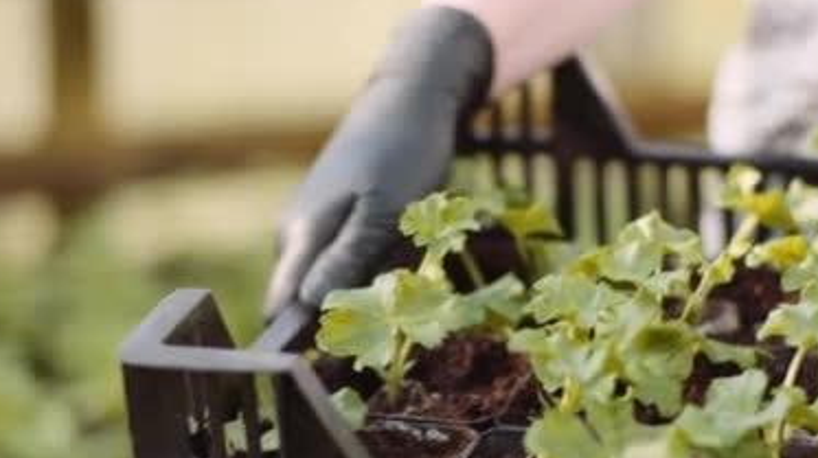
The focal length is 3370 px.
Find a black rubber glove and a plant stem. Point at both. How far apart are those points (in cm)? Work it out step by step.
Black rubber glove: at (382, 156), depth ≈ 152.8 cm
Plant stem: at (713, 264), depth ≈ 144.3 cm
Difference in the image plane ≈ 15.3 cm
Depth difference = 152.8 - 144.3 = 8.5 cm
Distance = √(difference in the image plane² + depth difference²) = √(15.3² + 8.5²) = 17.5 cm
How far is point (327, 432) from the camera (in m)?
1.27
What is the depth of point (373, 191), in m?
1.51
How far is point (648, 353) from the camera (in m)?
1.33
